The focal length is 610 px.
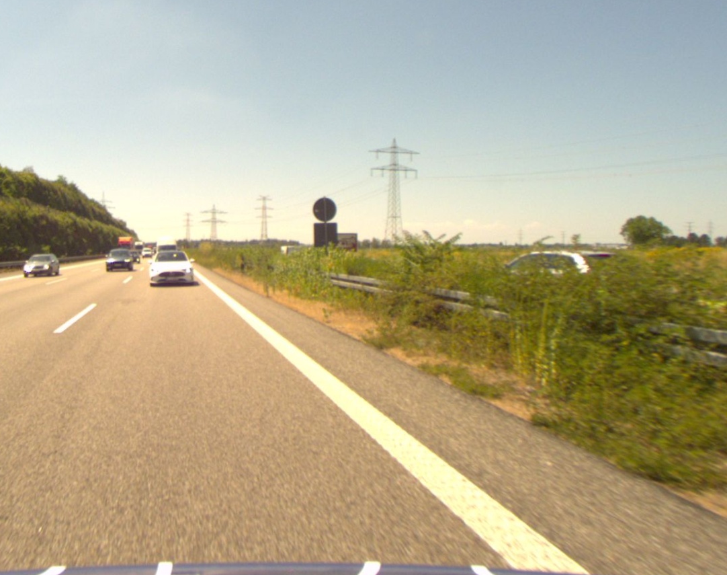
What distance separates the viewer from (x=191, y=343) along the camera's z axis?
10069 mm

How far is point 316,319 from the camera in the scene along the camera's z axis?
1377 centimetres

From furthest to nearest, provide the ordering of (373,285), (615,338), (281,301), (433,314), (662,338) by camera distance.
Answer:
(281,301) → (373,285) → (433,314) → (615,338) → (662,338)

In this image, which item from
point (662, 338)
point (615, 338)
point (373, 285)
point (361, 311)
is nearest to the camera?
point (662, 338)

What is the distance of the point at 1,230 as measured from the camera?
50720mm

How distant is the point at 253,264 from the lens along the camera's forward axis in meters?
31.6

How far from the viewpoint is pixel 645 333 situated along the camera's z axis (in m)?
6.98

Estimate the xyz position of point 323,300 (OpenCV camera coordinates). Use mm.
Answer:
(-1277, 362, 17609)

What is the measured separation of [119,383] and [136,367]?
40.8 inches

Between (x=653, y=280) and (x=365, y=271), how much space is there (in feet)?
28.1

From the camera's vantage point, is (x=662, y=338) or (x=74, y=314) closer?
(x=662, y=338)

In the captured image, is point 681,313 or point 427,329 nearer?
point 681,313

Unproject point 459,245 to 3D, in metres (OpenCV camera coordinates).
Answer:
(1.56, -0.80, 12.52)

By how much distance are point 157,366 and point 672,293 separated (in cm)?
577

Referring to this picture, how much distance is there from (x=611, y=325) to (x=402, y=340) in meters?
3.86

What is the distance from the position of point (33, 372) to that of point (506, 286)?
6666mm

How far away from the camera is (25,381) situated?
6.92m

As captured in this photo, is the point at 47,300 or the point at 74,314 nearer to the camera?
the point at 74,314

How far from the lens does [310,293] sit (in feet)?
59.2

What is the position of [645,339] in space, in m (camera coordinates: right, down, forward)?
(2.36, 0.45, 6.71)

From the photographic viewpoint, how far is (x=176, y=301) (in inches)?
697

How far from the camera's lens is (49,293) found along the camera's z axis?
68.2ft

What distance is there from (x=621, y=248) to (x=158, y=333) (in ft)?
126
